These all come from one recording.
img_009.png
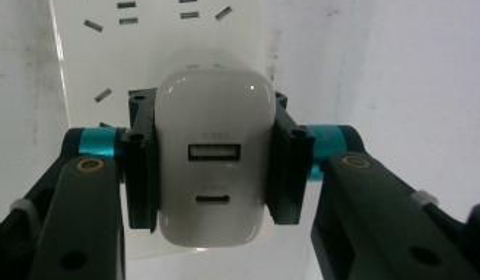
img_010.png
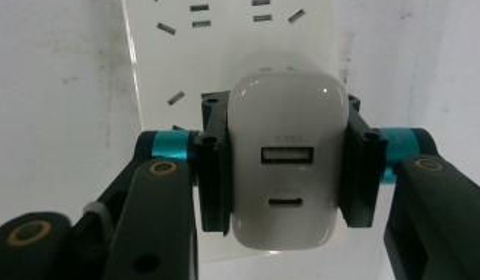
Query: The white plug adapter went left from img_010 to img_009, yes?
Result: Yes.
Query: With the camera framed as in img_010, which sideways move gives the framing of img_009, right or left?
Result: Right.
